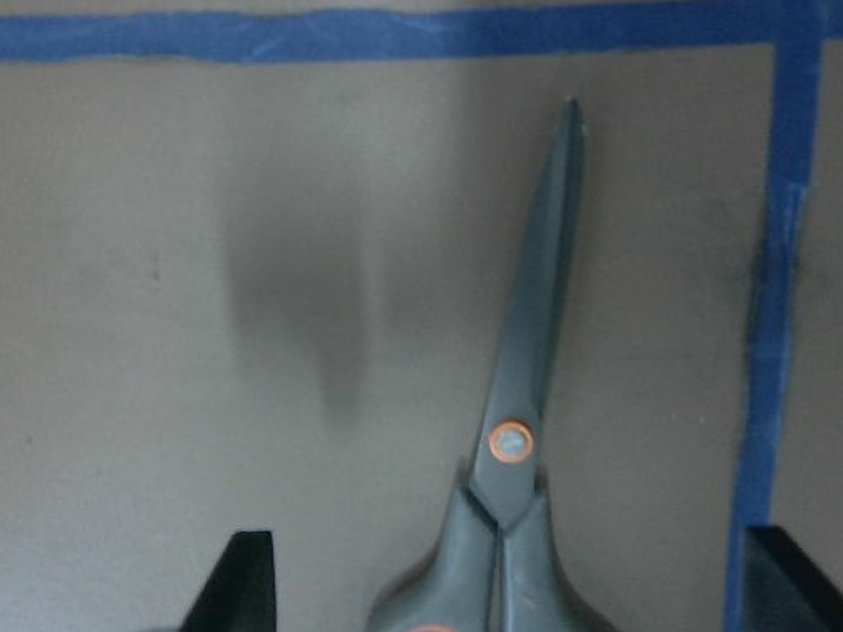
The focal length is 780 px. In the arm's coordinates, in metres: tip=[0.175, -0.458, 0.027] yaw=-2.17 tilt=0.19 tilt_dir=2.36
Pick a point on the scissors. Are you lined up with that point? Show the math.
Scissors: at (498, 510)
Going straight down, the gripper lands at: (496, 461)
Error right in the image ≈ 0.001 m
Error up in the image ≈ -0.015 m
Image right, in the arm's axes = (cos(yaw), sin(yaw)) = (cos(-2.17), sin(-2.17)) = (-0.564, -0.826)
Image up, in the arm's axes = (-sin(yaw), cos(yaw)) = (0.826, -0.564)
Move = error right × image right + error up × image up = 0.001 × (-0.564, -0.826) + (-0.015) × (0.826, -0.564) = (-0.013, 0.008) m
Goal = tip + move = (0.175, -0.458) + (-0.013, 0.008) = (0.162, -0.450) m
Distance to move = √((-0.013)² + 0.008²) = 0.015 m
Lined up (within 0.02 m)? 0.015 < 0.02, so yes
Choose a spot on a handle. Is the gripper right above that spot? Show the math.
Handle: at (446, 602)
Going straight down, the gripper lands at: (496, 461)
Error right in the image ≈ -0.013 m
Error up in the image ≈ -0.041 m
Image right, in the arm's axes = (cos(yaw), sin(yaw)) = (cos(-2.17), sin(-2.17)) = (-0.564, -0.826)
Image up, in the arm's axes = (-sin(yaw), cos(yaw)) = (0.826, -0.564)
Move = error right × image right + error up × image up = -0.013 × (-0.564, -0.826) + (-0.041) × (0.826, -0.564) = (-0.027, 0.034) m
Goal = tip + move = (0.175, -0.458) + (-0.027, 0.034) = (0.148, -0.424) m
Distance to move = √((-0.027)² + 0.034²) = 0.043 m
Lined up (within 0.02 m)? 0.043 ≥ 0.02, so no
